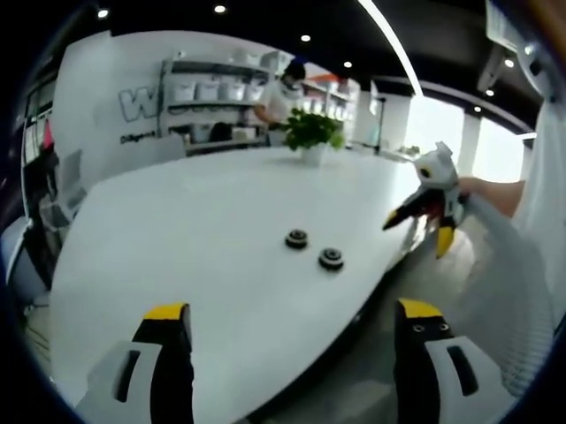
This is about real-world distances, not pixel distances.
spatial distance the point at column 274, row 165 to the point at column 199, row 108 ... 2150mm
the point at column 268, row 250-the point at column 347, row 283 closer to camera ... the point at column 347, row 283
the point at column 268, row 250–the point at column 165, row 253 distance ... 193mm
the point at column 274, row 165 distance from lens ... 901mm
camera range to the point at column 199, row 108 ... 2126mm
farther from lens, the point at column 187, row 238 or the point at column 152, row 115 ... the point at column 152, row 115
est. distance the point at column 152, row 115 to the point at column 347, row 283 ... 2729mm
the point at column 165, row 253 z distance from camera ... 287mm
